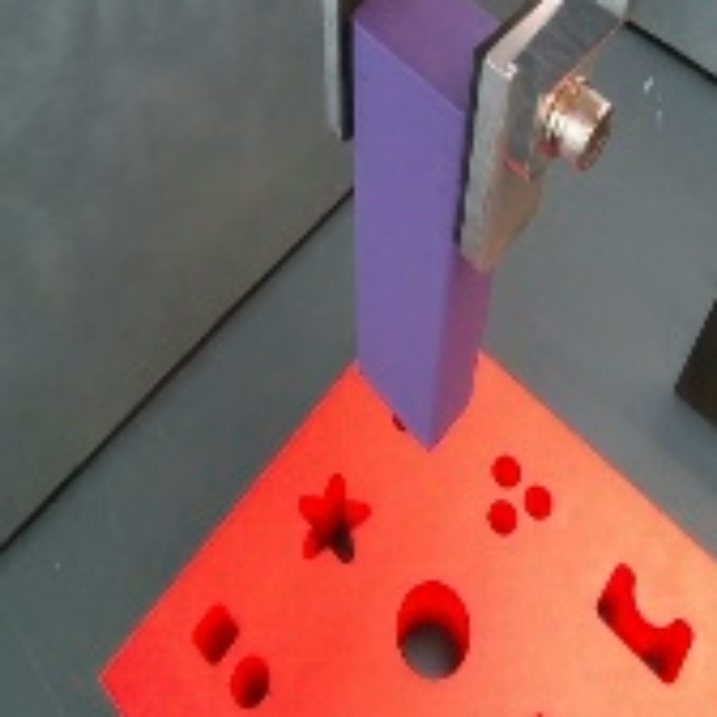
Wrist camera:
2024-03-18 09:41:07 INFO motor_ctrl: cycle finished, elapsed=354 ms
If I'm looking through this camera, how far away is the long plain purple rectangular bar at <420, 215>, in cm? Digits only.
14.7
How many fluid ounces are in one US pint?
16 fluid ounces
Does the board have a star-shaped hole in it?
Yes, there is a star-shaped hole in the board.
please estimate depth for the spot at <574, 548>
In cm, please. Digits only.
34.0
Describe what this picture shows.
A metal gripper holds a long purple block over a red board with holes of various shapes, on a dark grey surface.
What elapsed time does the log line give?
354 ms
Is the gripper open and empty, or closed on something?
The gripper is closed on a block.
